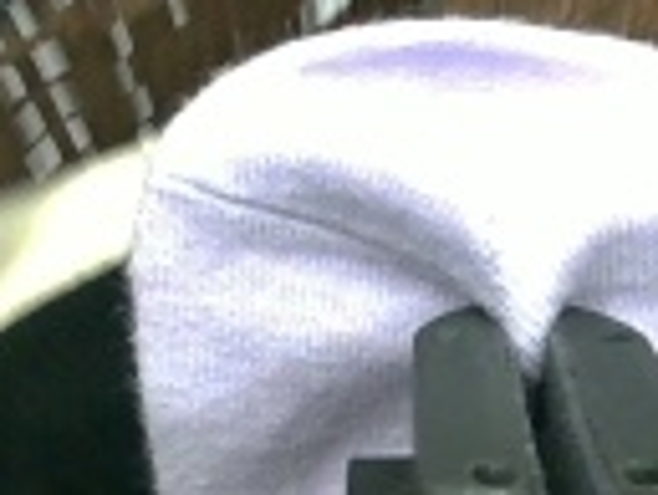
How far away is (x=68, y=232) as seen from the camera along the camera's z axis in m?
0.19

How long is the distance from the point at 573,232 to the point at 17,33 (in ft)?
0.35

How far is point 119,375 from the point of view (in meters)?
0.17

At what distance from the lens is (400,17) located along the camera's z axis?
236 mm

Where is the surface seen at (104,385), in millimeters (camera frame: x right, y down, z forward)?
(-35, 22, 173)

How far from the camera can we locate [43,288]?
18.3 centimetres

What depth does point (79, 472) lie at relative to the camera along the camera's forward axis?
16.9 centimetres

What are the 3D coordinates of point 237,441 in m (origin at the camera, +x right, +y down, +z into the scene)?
(-0.010, 0.021, 0.118)

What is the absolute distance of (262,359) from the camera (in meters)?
0.11

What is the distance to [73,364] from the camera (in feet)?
0.57

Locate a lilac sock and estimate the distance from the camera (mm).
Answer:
[471,211], 103 mm

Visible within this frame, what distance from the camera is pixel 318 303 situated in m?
0.11
